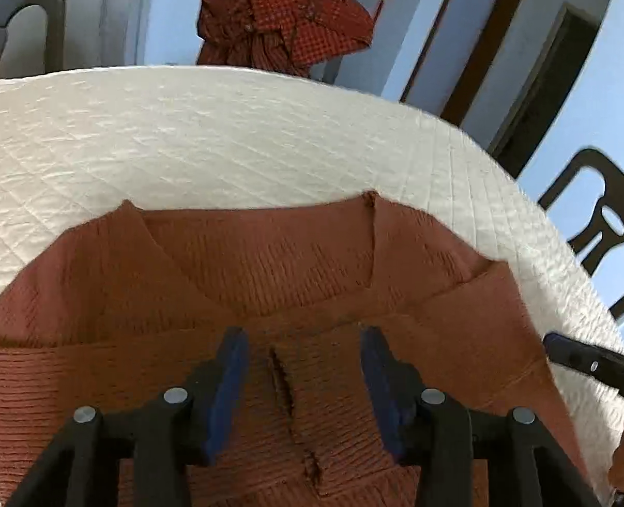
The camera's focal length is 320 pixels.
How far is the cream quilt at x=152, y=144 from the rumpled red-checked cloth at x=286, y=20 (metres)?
0.667 m

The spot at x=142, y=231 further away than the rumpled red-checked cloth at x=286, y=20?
no

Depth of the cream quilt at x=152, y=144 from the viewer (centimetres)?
25.2 cm

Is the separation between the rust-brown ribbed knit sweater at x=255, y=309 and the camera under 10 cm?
no

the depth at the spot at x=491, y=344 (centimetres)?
19.5 cm

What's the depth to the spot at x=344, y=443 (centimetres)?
12.2 cm

